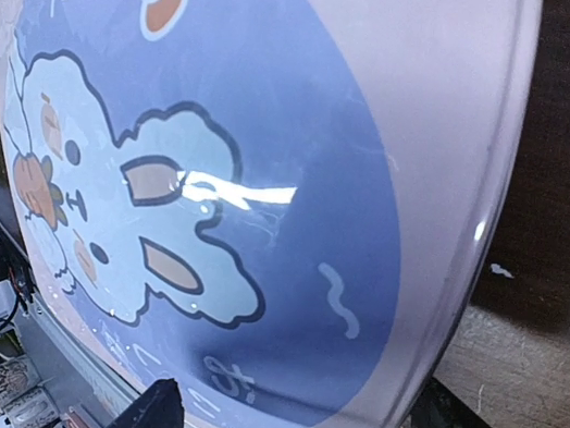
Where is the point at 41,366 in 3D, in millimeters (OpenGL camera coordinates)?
(-481, -305, -580)

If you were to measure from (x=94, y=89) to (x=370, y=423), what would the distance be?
104mm

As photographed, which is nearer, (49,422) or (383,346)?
(383,346)

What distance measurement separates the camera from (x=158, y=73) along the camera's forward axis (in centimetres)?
6.9

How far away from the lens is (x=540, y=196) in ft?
0.306

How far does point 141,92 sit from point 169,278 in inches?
1.80

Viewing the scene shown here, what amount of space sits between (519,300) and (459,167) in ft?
0.274

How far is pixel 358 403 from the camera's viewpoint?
0.243 feet

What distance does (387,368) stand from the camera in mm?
68

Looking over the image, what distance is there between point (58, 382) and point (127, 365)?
566 mm

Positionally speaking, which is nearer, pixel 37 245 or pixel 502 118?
pixel 502 118

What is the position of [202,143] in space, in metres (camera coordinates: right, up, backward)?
(-0.016, 0.014, -0.069)

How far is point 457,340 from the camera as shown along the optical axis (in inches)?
4.75

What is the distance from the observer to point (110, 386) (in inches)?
13.26

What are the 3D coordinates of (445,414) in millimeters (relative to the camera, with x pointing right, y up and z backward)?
(36, -46, -70)

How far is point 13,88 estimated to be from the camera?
0.352 ft

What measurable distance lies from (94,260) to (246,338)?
6.3 centimetres

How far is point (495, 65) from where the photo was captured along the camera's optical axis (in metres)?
0.043

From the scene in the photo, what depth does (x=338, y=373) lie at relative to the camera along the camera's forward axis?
0.073 meters

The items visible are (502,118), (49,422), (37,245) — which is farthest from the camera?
(49,422)

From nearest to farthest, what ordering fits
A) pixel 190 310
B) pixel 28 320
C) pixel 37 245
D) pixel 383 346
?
pixel 383 346 → pixel 190 310 → pixel 37 245 → pixel 28 320

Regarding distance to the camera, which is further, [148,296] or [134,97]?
[148,296]

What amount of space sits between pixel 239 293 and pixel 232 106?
0.129 ft
